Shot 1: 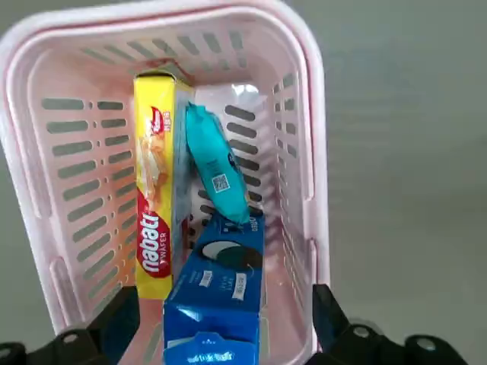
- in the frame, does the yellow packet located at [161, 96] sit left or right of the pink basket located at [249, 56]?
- Left.
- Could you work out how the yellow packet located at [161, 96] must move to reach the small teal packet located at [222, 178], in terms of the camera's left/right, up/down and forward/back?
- Right 42mm, down 62mm, forward 61mm.
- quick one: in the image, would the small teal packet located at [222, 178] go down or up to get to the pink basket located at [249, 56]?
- Up.
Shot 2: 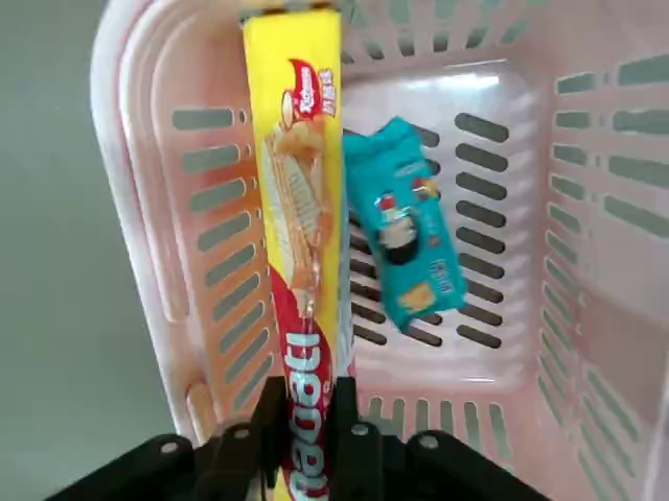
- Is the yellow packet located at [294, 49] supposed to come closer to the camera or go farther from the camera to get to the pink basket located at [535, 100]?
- Farther.
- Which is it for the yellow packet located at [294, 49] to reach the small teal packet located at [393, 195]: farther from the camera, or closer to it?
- Farther.
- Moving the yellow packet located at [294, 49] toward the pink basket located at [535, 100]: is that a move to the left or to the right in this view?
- Right.
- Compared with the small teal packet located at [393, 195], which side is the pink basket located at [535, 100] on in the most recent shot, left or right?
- Right.
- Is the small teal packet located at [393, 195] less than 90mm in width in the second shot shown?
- Yes.
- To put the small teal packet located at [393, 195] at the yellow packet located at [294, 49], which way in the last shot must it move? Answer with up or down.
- Up.
